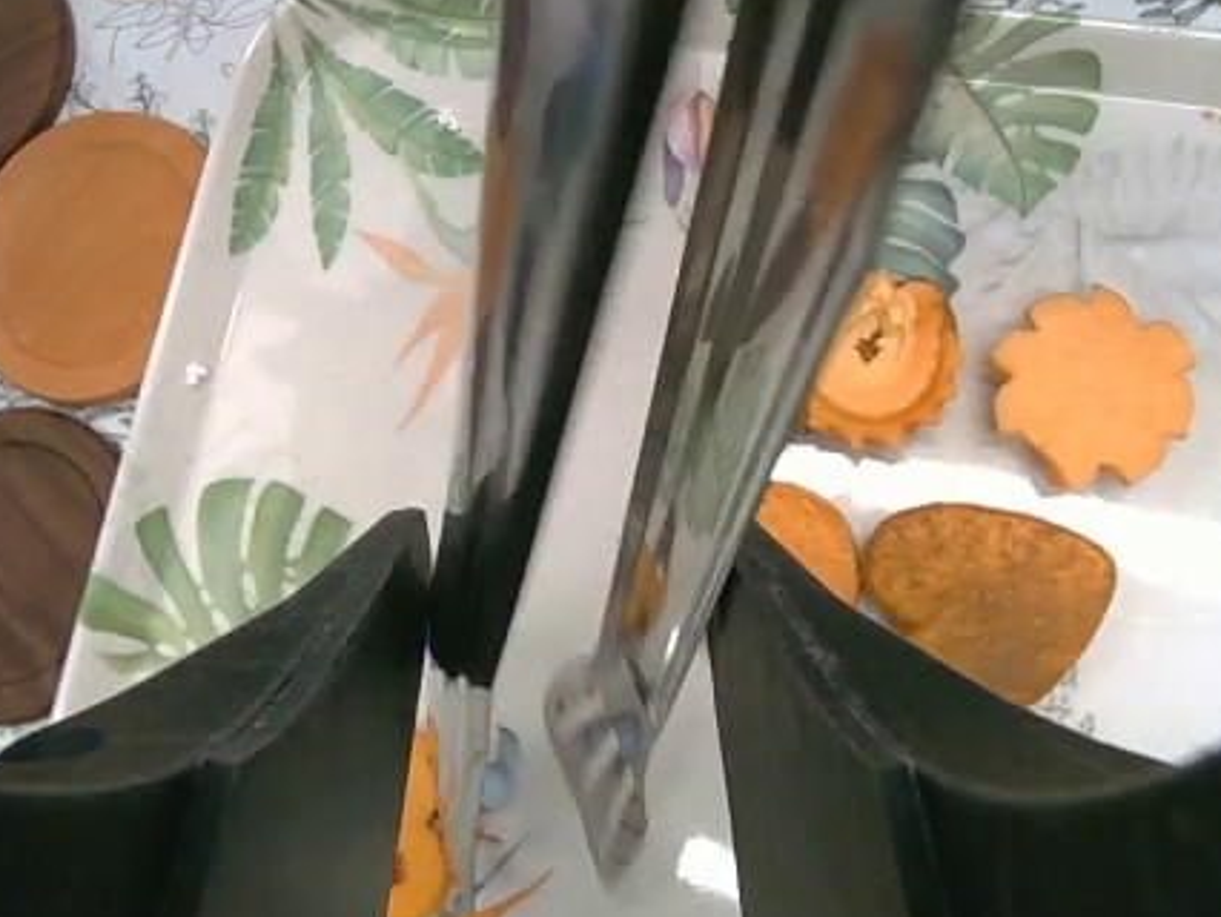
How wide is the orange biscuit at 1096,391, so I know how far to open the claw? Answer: 3.9 cm
